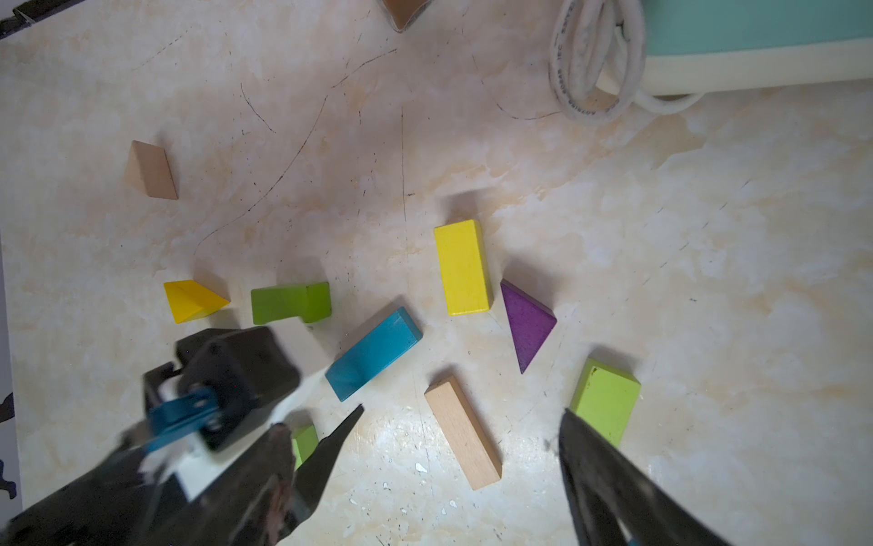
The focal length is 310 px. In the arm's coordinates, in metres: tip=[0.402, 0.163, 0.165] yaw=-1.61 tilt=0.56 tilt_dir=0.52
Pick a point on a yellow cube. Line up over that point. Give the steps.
Yellow cube: at (465, 281)
Going straight down, the gripper lands at: (489, 336)
Error right in the image ≈ -0.014 m
Error up in the image ≈ 0.040 m
Image right, in the arm's axes = (cos(yaw), sin(yaw)) = (cos(-1.61), sin(-1.61)) = (-0.039, -0.999)
Image up, in the arm's axes = (-sin(yaw), cos(yaw)) = (0.999, -0.039)
Move = error right × image right + error up × image up = -0.014 × (-0.039, -0.999) + 0.040 × (0.999, -0.039) = (0.041, 0.012) m
New position = tip + move = (0.402, 0.163) + (0.041, 0.012) = (0.443, 0.175) m
Length of the move = √(0.041² + 0.012²) = 0.043 m
Lined up before moving (within 0.02 m)? 0.043 ≥ 0.02, so no
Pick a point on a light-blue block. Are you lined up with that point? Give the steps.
Light-blue block: at (392, 338)
Going straight down, the gripper lands at: (489, 336)
Error right in the image ≈ -0.075 m
Error up in the image ≈ -0.004 m
Image right, in the arm's axes = (cos(yaw), sin(yaw)) = (cos(-1.61), sin(-1.61)) = (-0.039, -0.999)
Image up, in the arm's axes = (-sin(yaw), cos(yaw)) = (0.999, -0.039)
Move = error right × image right + error up × image up = -0.075 × (-0.039, -0.999) + (-0.004) × (0.999, -0.039) = (-0.001, 0.075) m
New position = tip + move = (0.402, 0.163) + (-0.001, 0.075) = (0.401, 0.238) m
Length of the move = √((-0.001)² + 0.075²) = 0.075 m
Lined up (within 0.02 m)? 0.075 ≥ 0.02, so no
